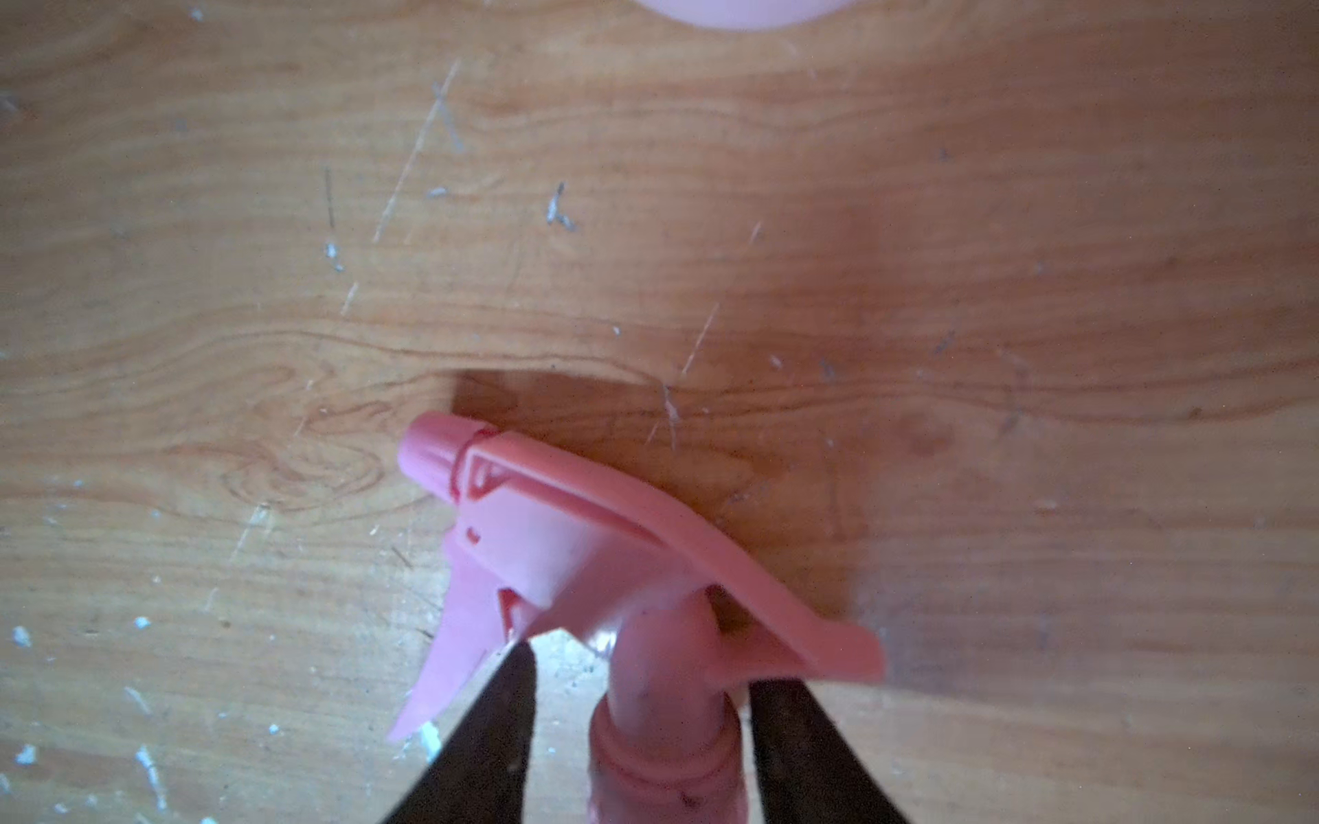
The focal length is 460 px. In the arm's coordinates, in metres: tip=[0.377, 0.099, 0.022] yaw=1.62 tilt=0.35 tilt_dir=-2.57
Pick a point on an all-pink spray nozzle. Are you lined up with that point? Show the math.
All-pink spray nozzle: pixel (571, 541)
Spot straight below the gripper: (648, 664)
Error right in the picture ≈ -0.012 m
Error up in the picture ≈ 0.030 m
Picture right, in the arm's axes = (cos(yaw), sin(yaw)) = (cos(1.62), sin(1.62)) = (-0.049, 0.999)
Picture up, in the arm's axes = (-sin(yaw), cos(yaw)) = (-0.999, -0.049)
Move = error right × picture right + error up × picture up = -0.012 × (-0.049, 0.999) + 0.030 × (-0.999, -0.049) = (-0.029, -0.013) m
Target = tip + move = (0.377, 0.099) + (-0.029, -0.013) = (0.348, 0.086) m
Distance to move = √((-0.029)² + (-0.013)²) = 0.032 m
Lined up (within 0.02 m)? 0.032 ≥ 0.02, so no
